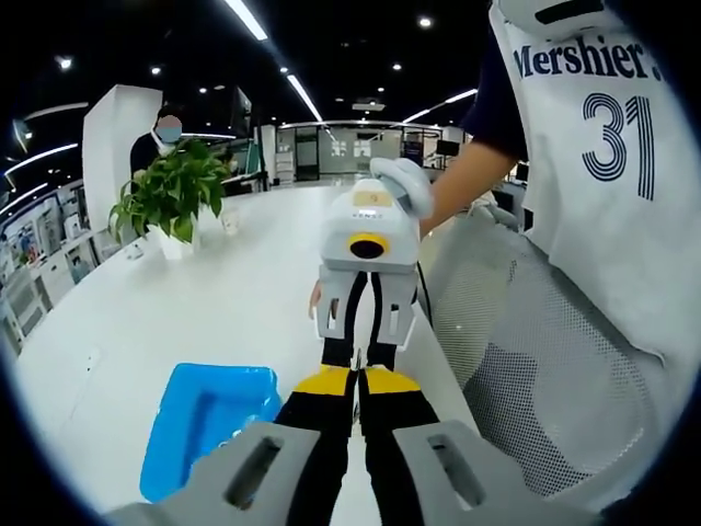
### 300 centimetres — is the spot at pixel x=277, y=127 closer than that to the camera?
No

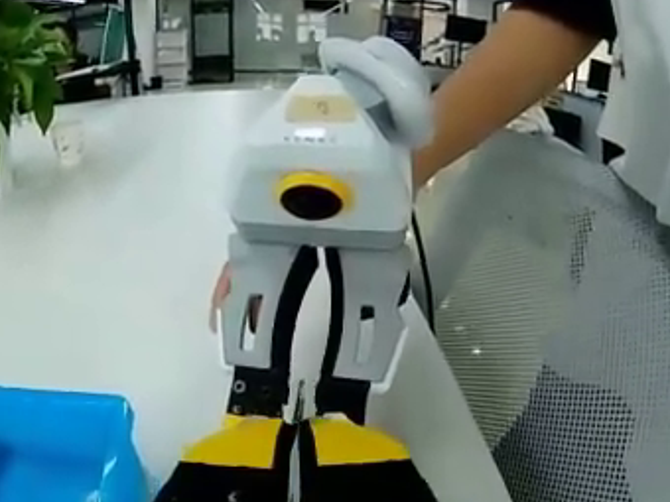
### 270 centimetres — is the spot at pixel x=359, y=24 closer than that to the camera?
No

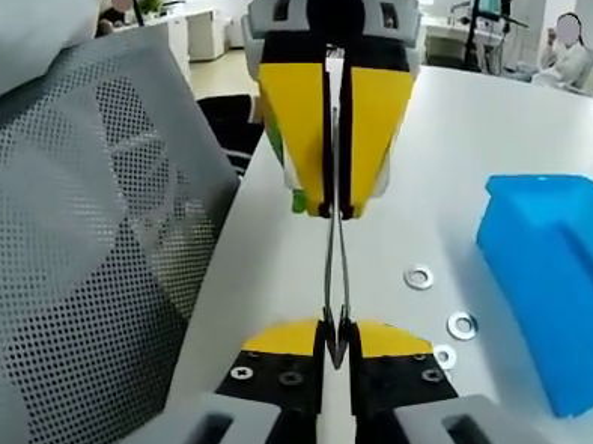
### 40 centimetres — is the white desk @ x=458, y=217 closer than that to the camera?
Yes

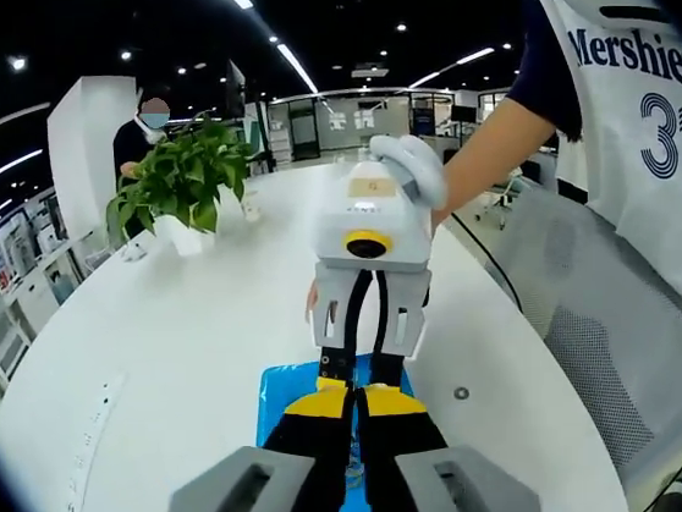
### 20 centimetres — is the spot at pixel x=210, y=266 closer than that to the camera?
No

